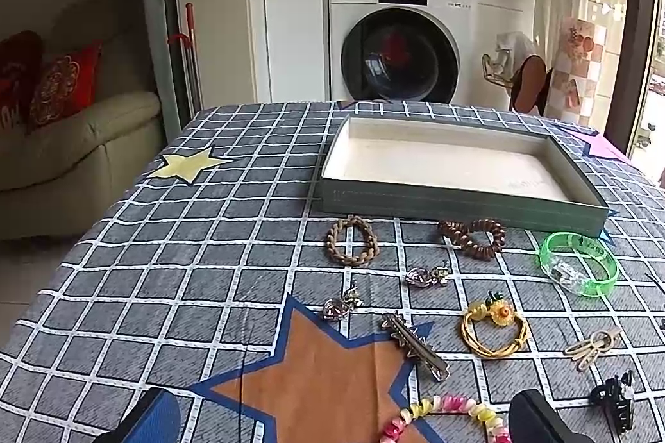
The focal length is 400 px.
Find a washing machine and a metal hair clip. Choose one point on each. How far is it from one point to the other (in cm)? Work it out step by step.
Washing machine: at (401, 31), depth ≈ 126.8 cm
Metal hair clip: at (340, 306), depth ≈ 27.4 cm
Gap in the image plane ≈ 96.7 cm
Depth gap = 126.8 - 27.4 = 99.4 cm
Total distance = sqrt(gap in the image plane^2 + depth gap^2) = sqrt(96.7^2 + 99.4^2) = 138.7 cm
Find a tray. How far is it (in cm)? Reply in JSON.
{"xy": [404, 167], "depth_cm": 44.3}
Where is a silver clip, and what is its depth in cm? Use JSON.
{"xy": [394, 324], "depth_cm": 25.6}
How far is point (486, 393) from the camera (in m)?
0.218
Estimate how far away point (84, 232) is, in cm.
116.4
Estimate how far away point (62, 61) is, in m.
1.215
